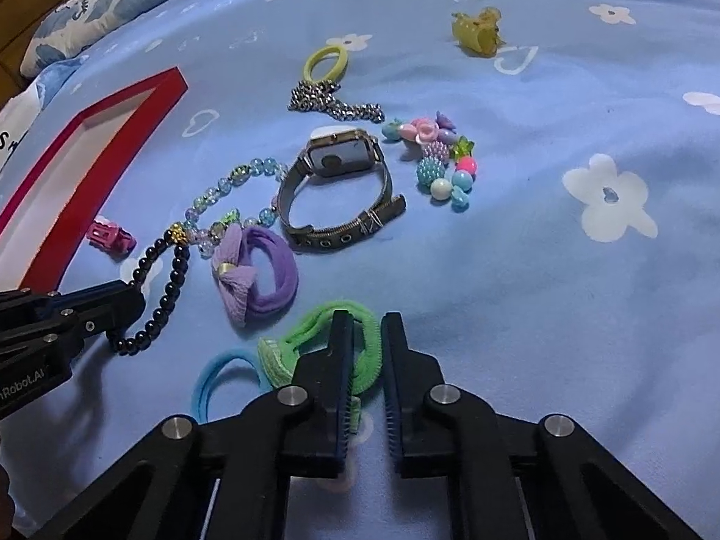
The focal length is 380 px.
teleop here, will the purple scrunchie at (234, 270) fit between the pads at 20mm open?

No.

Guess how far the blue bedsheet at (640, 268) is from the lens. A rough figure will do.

Approx. 111mm.

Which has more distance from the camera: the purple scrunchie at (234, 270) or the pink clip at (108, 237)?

The pink clip.

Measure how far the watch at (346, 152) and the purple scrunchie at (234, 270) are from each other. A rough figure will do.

Approx. 82mm.

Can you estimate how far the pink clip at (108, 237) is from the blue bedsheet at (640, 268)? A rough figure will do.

Approx. 290mm.

